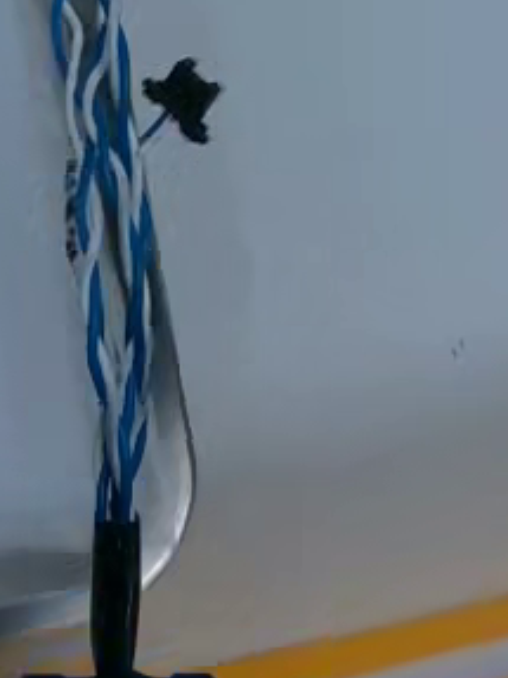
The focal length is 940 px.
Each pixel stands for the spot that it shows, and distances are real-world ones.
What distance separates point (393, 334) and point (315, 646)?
0.10m

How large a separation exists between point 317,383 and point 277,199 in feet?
0.18

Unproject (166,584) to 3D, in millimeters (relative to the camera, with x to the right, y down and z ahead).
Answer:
(-26, 72, 283)

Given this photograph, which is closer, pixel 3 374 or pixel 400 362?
pixel 3 374

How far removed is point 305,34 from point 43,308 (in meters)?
0.10

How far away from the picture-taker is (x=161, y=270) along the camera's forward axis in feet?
0.84

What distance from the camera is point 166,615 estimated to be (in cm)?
28.6

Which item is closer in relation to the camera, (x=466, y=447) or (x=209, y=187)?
(x=209, y=187)

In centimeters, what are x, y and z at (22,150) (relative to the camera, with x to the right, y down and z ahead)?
(-6.0, -4.9, 23.5)

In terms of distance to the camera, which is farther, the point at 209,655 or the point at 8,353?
the point at 209,655

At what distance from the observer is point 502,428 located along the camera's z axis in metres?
0.30

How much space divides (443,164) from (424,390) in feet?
0.22

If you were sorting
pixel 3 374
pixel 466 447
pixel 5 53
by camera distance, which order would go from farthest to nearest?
pixel 466 447 → pixel 3 374 → pixel 5 53

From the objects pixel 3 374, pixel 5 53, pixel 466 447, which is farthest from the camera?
pixel 466 447

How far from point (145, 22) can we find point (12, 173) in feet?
0.17

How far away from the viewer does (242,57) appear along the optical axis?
24.9 cm

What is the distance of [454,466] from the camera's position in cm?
29.9

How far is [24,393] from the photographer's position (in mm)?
251

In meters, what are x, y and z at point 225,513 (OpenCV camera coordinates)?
(-0.009, 0.051, 0.283)

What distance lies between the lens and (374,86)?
0.859ft

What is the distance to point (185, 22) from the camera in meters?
0.24

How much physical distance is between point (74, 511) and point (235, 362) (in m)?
0.06

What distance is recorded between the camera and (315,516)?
11.44 inches
